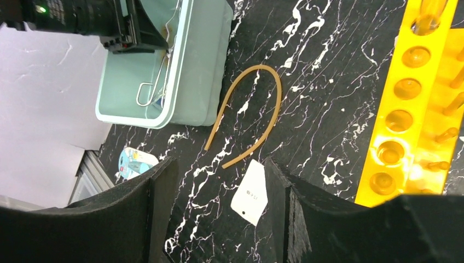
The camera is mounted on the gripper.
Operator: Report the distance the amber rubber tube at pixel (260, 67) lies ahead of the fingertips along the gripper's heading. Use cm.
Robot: The amber rubber tube at pixel (260, 67): 28.4 cm.
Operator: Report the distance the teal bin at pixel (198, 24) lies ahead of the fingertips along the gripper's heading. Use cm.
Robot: The teal bin at pixel (198, 24): 28.8 cm.
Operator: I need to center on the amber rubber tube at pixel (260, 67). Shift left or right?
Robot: I'm going with right.
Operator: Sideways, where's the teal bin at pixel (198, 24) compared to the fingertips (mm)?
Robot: Around 41 mm to the left.
